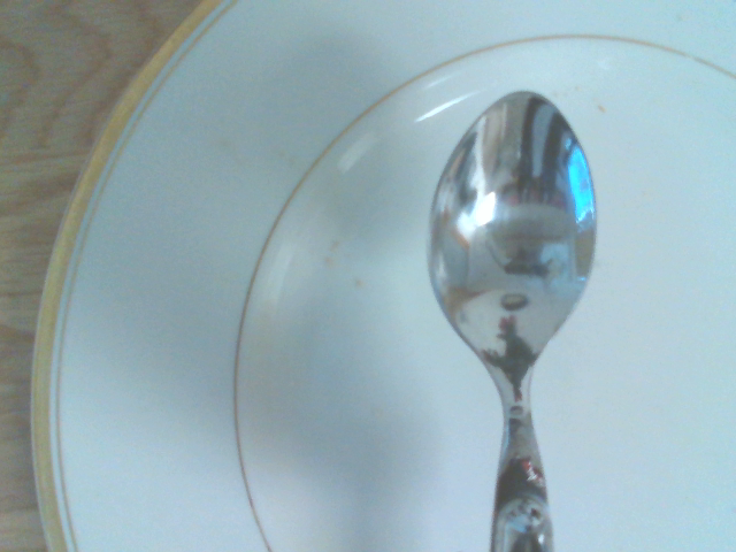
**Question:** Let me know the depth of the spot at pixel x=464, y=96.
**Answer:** ~188 mm

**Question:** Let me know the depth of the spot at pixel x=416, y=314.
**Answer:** ~185 mm

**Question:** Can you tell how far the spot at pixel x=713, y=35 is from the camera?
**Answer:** ~189 mm

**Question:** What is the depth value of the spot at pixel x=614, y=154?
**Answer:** ~188 mm

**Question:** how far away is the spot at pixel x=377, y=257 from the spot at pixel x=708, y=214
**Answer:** ~89 mm

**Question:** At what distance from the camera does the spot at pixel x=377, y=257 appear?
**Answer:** ~187 mm

